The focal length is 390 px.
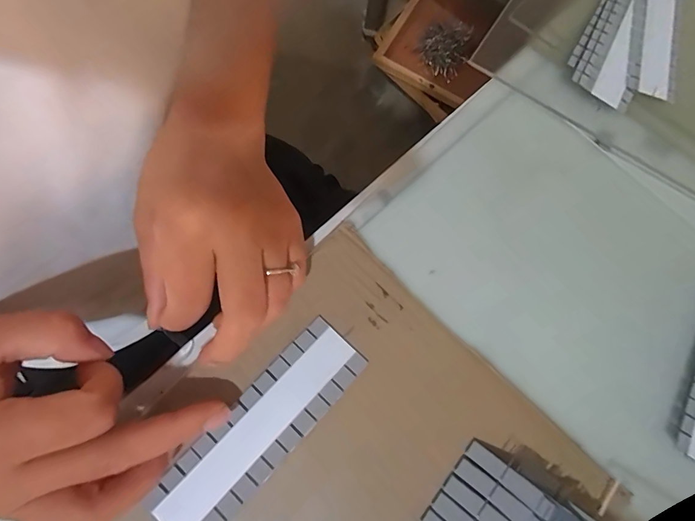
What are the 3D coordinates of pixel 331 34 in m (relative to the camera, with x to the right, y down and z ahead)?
(-0.047, -0.695, 1.198)

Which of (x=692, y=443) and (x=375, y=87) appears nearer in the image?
(x=692, y=443)

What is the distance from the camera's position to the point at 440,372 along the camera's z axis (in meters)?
0.225

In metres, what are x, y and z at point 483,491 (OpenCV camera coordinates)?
(0.072, 0.121, 0.204)

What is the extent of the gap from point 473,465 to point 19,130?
27.1cm

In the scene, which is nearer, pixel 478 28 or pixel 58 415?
pixel 58 415

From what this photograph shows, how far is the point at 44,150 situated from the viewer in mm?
179

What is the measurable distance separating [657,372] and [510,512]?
5.51 inches

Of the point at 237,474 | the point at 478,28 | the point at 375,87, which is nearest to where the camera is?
the point at 237,474

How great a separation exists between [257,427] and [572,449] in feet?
0.583

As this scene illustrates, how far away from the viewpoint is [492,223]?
0.881ft

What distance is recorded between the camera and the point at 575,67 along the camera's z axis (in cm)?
27.4

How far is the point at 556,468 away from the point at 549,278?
12.2cm

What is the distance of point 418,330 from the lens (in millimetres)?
231

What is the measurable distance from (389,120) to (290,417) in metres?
1.158

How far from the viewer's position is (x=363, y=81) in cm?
122.2

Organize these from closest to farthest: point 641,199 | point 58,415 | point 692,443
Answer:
point 58,415 → point 692,443 → point 641,199

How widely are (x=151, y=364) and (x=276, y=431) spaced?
81 millimetres

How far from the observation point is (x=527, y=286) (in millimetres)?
281

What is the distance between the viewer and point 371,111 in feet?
4.086

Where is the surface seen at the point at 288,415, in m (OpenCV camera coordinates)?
(-0.032, 0.084, 0.212)

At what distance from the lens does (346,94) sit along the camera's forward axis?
1.253 metres

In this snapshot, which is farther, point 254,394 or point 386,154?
point 386,154
